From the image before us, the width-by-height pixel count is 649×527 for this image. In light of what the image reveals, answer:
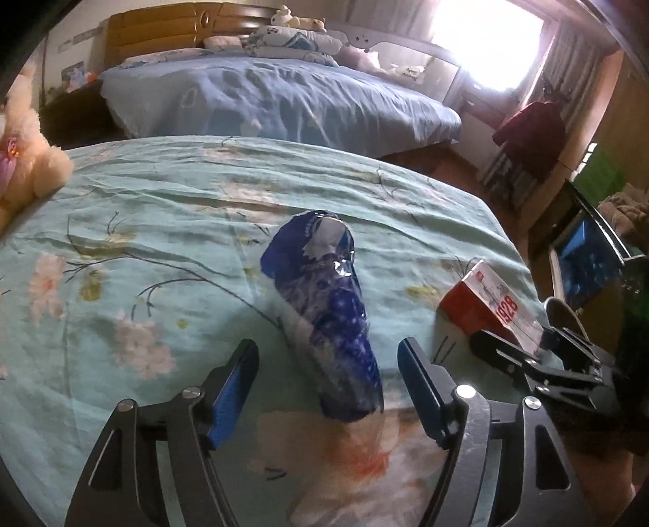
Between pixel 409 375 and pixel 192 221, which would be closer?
pixel 409 375

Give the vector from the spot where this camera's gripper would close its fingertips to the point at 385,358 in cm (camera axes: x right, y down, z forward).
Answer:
(3.2, 1.2, 0.5)

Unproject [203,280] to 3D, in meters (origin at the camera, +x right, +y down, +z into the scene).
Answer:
(-0.073, 0.003, 0.137)

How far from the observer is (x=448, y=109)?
1.096m

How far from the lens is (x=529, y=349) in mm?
138

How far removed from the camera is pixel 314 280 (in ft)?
0.320

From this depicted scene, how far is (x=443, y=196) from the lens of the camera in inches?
11.21

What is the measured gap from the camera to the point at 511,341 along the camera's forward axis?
14.3cm

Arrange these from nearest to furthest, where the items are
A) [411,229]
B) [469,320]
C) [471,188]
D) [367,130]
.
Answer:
[469,320], [411,229], [367,130], [471,188]

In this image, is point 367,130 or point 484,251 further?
point 367,130

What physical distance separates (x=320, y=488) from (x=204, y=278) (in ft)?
0.422

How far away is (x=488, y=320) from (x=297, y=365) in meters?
0.130

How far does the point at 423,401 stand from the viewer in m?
0.081

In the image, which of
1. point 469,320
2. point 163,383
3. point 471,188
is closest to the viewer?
point 163,383

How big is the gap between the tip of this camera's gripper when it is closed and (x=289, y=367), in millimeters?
24

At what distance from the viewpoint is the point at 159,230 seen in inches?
5.83

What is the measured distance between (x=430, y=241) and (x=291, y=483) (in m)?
0.208

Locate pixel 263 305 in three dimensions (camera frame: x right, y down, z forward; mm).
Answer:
(-36, 17, 138)

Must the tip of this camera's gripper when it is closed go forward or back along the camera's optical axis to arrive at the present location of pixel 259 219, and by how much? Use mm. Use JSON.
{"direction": "forward", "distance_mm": 49}

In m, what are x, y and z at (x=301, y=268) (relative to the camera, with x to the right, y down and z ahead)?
(-0.011, -0.003, 0.101)

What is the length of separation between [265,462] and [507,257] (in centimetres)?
29.7

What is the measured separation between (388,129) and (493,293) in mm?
617

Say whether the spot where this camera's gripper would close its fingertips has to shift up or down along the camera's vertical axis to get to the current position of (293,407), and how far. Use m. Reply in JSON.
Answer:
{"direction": "down", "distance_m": 0.027}

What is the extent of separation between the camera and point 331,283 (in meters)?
0.096

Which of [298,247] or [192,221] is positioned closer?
[298,247]

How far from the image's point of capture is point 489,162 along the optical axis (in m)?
1.714

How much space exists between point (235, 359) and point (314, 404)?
0.045 metres
